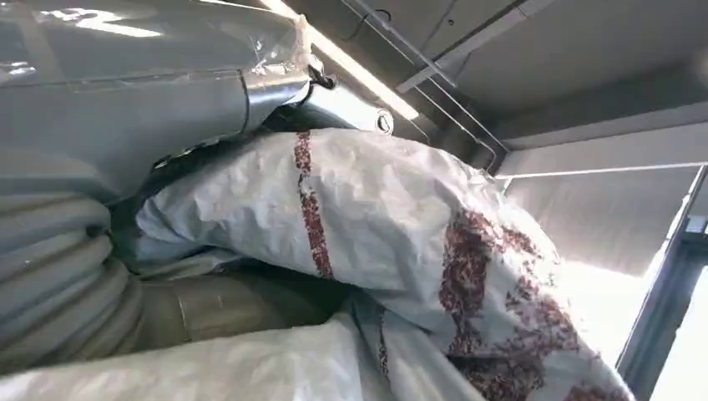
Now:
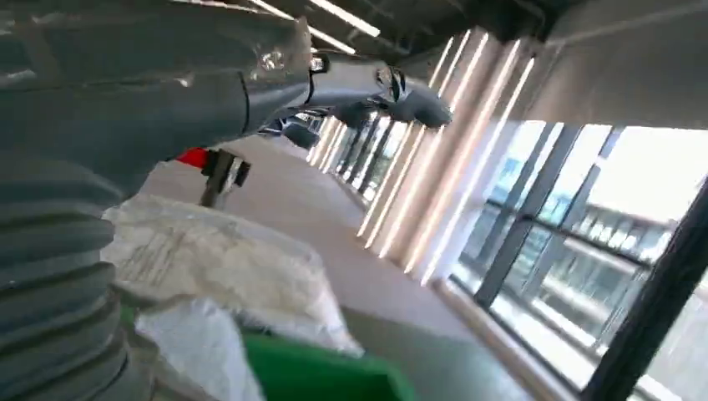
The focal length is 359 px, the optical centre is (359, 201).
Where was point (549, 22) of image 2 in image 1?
[499, 160]
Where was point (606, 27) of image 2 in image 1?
[546, 171]
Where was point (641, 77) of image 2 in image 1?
[577, 218]
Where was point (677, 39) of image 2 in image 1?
[602, 192]
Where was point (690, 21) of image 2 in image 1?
[611, 179]
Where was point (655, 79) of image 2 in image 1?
[588, 222]
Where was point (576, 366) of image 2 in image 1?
out of view
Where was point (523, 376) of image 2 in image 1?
out of view
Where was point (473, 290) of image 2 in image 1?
out of view
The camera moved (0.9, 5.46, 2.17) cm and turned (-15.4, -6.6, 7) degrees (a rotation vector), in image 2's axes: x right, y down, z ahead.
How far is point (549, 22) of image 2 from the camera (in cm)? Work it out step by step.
Match in image 1: (499, 160)
Lens distortion: small
Corrected for the turn = (499, 160) rotated by (15.4, 6.6, -7) degrees = (550, 29)
Parallax in y = 29 − 22 = 7 px, too small to triangulate
Depth ≈ 292.3 cm
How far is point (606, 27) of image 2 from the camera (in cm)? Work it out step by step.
Match in image 1: (546, 171)
Lens distortion: small
Corrected for the turn = (546, 171) rotated by (15.4, 6.6, -7) degrees = (607, 33)
Parallax in y = 33 − 27 = 6 px, too small to triangulate
Depth ≈ 243.8 cm
